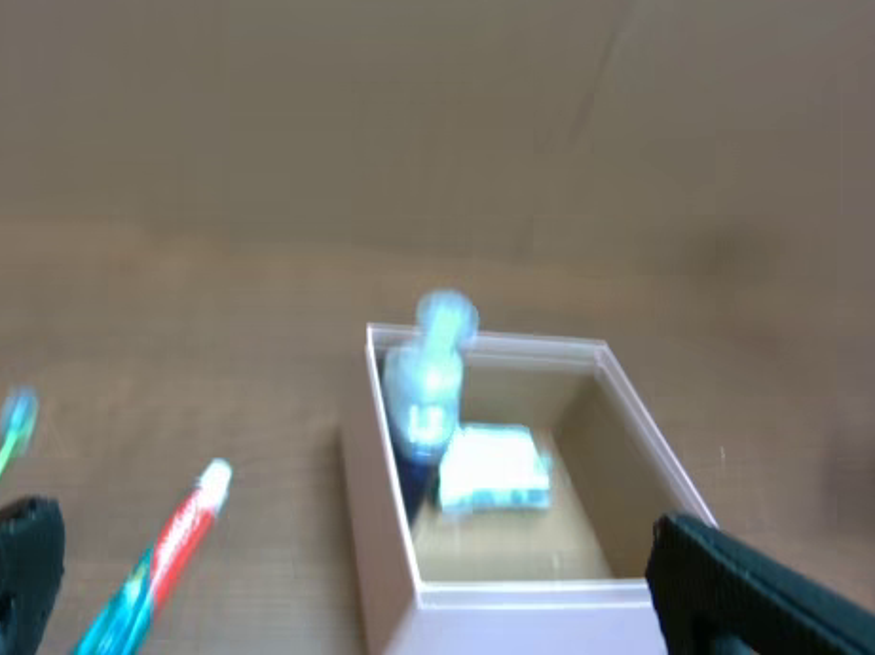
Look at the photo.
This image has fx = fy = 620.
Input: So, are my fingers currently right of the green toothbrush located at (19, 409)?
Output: Yes.
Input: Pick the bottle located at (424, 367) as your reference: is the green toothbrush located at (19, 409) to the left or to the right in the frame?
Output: Left.
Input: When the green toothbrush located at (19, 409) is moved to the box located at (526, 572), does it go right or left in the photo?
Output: Right.
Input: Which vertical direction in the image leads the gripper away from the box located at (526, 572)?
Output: Up.
